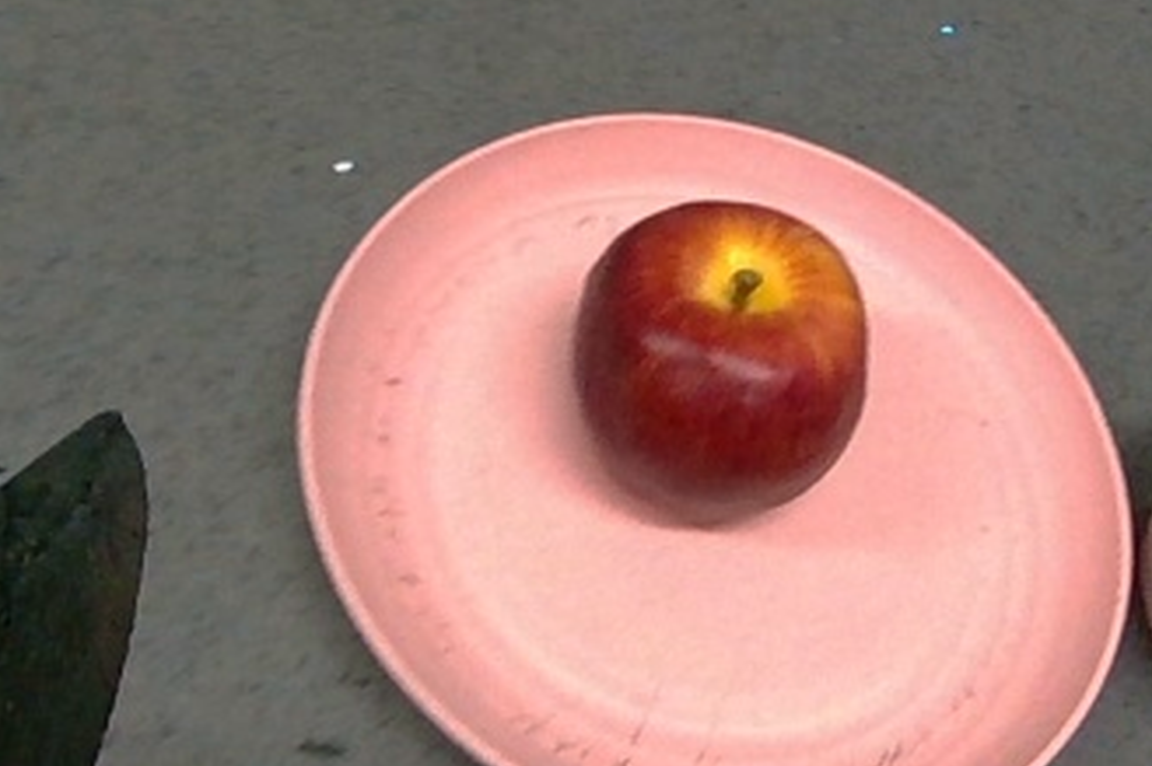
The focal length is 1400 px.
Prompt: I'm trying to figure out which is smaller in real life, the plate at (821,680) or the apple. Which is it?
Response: the apple

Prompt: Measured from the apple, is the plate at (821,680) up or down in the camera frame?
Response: down

